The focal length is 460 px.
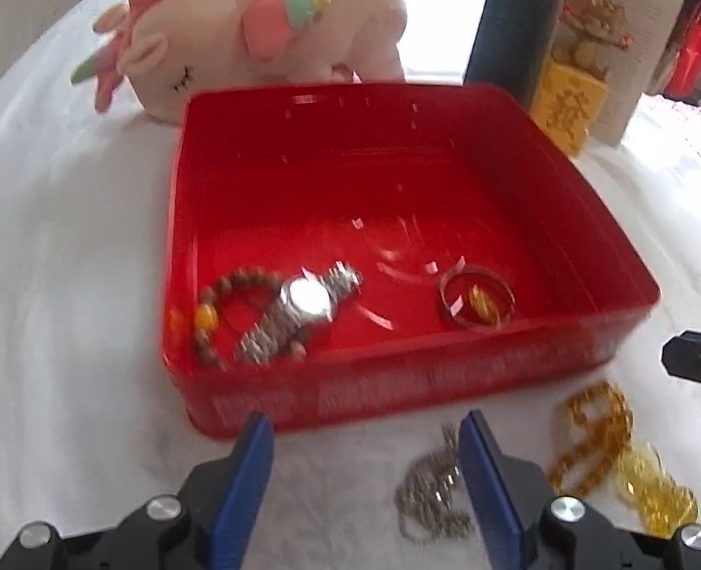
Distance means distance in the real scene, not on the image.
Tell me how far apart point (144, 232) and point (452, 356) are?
22.8cm

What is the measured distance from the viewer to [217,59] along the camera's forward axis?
329 mm

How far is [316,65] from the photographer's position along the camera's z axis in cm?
39.6

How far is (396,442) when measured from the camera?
21.7 cm

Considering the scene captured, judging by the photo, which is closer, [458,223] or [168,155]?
[458,223]

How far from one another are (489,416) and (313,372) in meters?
0.111

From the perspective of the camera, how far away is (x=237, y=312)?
0.848 feet

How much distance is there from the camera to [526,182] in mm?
329

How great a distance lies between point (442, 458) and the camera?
212 mm

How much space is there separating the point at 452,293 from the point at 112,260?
0.742 ft

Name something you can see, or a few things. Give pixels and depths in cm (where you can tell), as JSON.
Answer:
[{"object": "upright open book", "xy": [572, 27], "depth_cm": 35.2}, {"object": "brown bead bracelet", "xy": [208, 312]}, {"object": "yellow pendant", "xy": [657, 494], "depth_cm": 19.6}, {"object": "red tray", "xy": [557, 183], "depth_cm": 29.2}, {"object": "pink plush unicorn", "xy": [276, 20], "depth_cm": 31.7}, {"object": "silver chain", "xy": [428, 497]}]

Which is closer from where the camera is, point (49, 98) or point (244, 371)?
point (244, 371)

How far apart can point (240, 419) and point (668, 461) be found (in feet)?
0.810

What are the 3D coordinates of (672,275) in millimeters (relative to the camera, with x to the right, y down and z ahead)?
(272, -12, 315)

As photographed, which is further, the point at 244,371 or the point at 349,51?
the point at 349,51

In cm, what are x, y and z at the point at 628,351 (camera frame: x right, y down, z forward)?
(18.6, 4.2, 26.1)

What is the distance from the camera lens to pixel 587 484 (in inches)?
7.95

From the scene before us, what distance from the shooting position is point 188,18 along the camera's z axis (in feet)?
0.980
